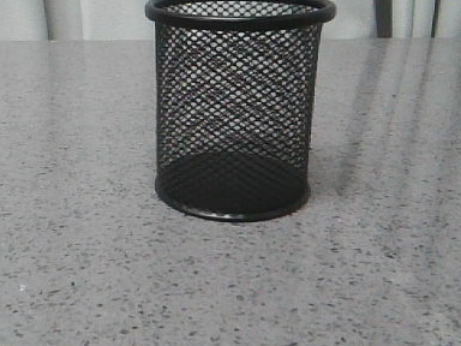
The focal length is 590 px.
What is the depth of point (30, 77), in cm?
68.5
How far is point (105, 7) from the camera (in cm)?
66.0
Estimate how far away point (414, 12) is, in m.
0.68
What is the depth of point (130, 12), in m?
0.66
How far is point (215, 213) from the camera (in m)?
0.28
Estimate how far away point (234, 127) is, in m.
0.26
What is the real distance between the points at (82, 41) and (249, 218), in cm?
48.9
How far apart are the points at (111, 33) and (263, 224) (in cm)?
44.9
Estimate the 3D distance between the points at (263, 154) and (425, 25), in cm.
51.7
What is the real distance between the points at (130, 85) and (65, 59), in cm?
9.6
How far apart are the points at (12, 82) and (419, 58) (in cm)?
47.9
